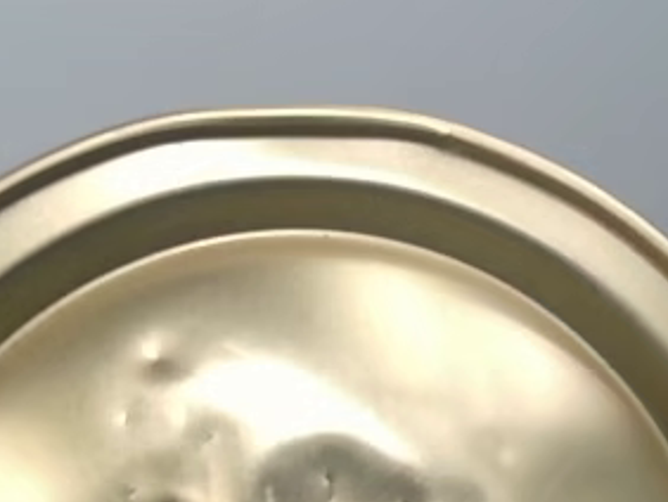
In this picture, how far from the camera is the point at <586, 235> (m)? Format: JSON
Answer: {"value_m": 0.147}
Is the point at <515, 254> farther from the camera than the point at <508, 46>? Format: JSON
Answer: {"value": false}
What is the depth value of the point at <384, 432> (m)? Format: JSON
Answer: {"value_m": 0.148}
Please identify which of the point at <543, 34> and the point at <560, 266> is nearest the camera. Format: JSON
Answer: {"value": "point at <560, 266>"}
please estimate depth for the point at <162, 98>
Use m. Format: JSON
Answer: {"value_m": 0.348}
